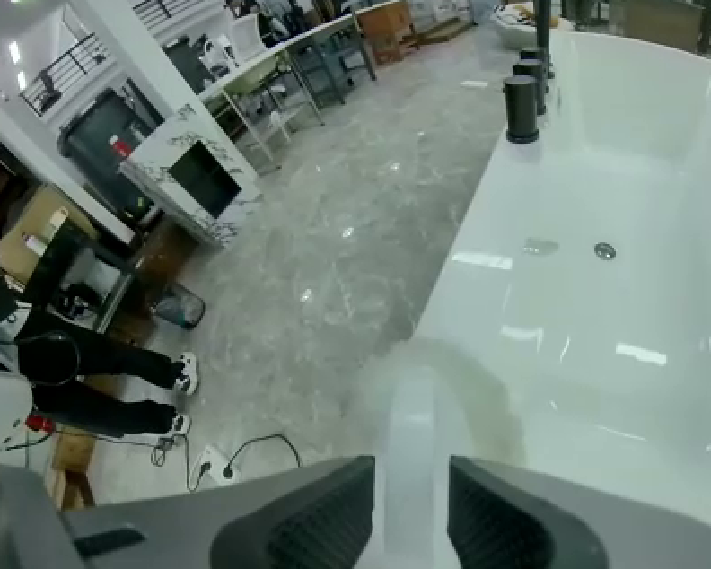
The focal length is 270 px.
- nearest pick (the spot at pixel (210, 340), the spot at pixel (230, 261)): The spot at pixel (210, 340).
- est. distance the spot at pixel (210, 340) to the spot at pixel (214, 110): 1.86 metres.
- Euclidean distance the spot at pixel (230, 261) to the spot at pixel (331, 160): 0.92 metres.
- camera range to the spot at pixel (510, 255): 0.24 metres.
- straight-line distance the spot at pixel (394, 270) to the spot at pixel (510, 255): 0.80 metres.
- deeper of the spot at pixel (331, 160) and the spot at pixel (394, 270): The spot at pixel (331, 160).
